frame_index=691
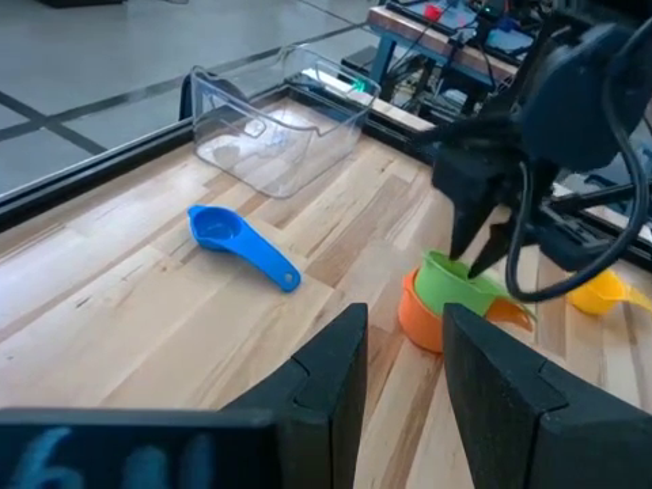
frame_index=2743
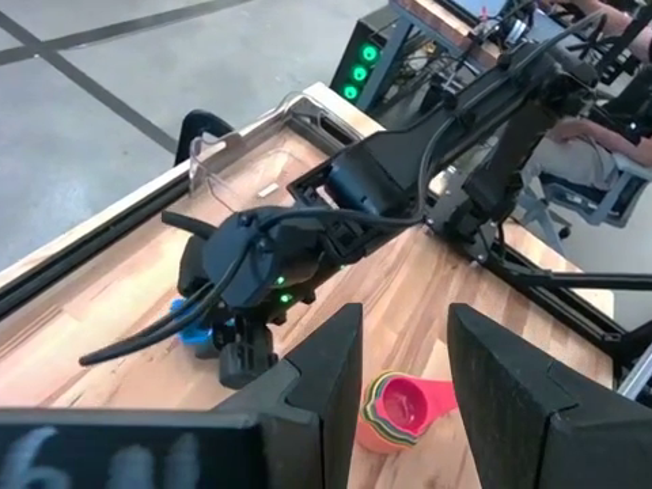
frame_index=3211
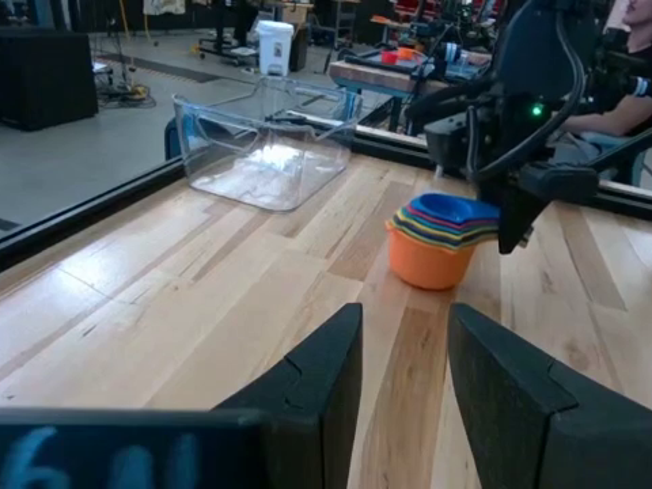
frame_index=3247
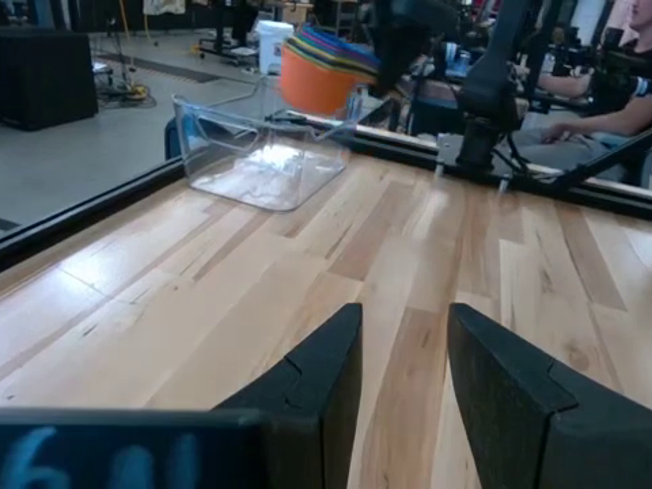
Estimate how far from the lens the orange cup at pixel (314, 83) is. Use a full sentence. The distance from the camera to the orange cup at pixel (314, 83) is 42.8cm.
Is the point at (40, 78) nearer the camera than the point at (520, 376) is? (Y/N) N.
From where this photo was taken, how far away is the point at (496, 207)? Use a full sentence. The estimated depth of the point at (496, 207) from the camera is 63.0cm.
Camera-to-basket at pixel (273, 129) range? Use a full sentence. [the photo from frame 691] The camera is separated from the basket at pixel (273, 129) by 50.9cm.
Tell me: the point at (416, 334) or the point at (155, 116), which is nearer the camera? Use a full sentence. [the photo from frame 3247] Of the point at (416, 334) and the point at (155, 116), the camera is closer to the point at (416, 334).
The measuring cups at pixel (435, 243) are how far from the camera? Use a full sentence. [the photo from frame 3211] From the lens, the measuring cups at pixel (435, 243) are about 38.4cm away.
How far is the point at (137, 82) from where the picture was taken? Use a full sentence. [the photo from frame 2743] From the lens, the point at (137, 82) is about 200.5cm away.
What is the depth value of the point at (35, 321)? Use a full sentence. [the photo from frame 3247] In camera coordinates, the point at (35, 321) has a depth of 33.8cm.
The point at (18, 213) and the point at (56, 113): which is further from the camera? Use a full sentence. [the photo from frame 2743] Between the point at (18, 213) and the point at (56, 113), the object deeper in the scene is the point at (56, 113).
